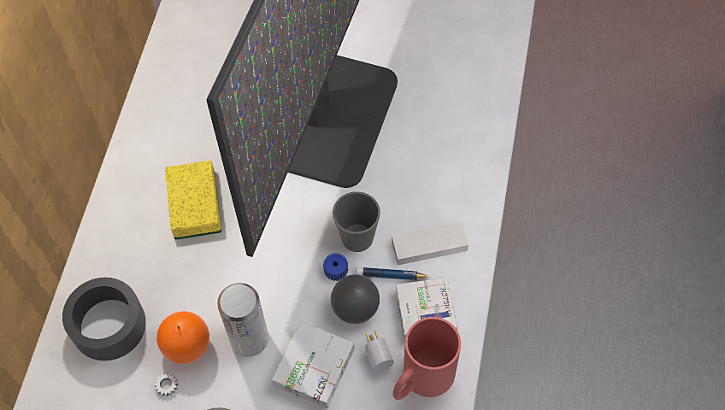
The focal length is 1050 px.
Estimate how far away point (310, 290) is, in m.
1.458
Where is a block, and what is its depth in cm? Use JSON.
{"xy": [429, 243], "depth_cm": 146.9}
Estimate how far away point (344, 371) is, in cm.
140.0
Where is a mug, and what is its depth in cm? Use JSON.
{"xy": [431, 351], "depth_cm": 141.0}
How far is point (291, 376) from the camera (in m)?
1.372
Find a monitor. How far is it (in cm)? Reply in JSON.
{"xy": [284, 100], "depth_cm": 130.7}
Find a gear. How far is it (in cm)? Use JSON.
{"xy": [335, 266], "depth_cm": 145.3}
